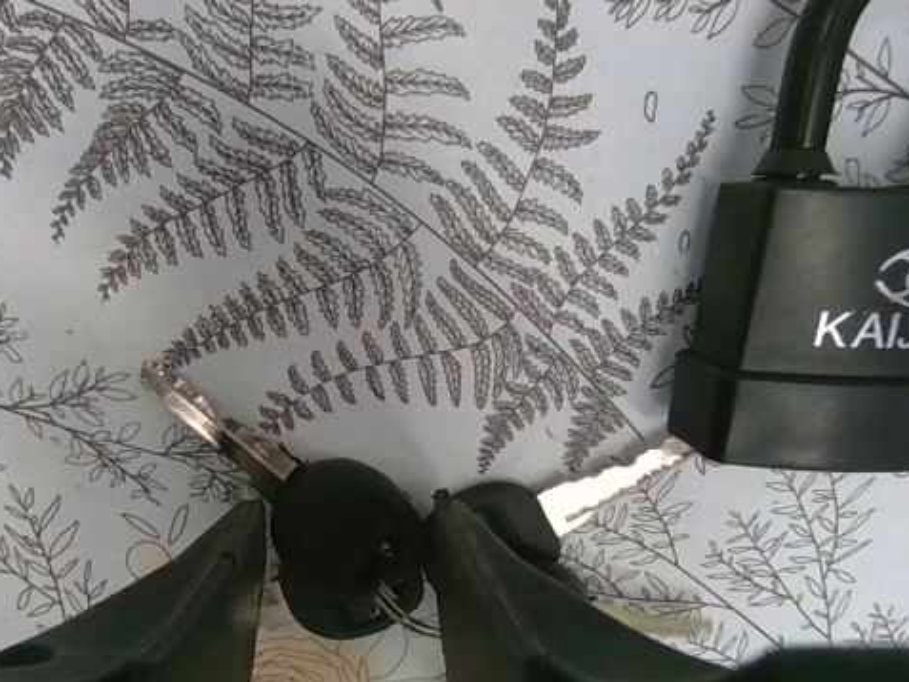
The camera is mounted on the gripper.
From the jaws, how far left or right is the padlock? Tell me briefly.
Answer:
3.1 inches right or so.
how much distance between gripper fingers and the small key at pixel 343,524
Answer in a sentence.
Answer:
I'd put it at 0.2 inches.
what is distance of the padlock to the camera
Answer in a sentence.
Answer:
It's roughly 4.9 inches from the lens.
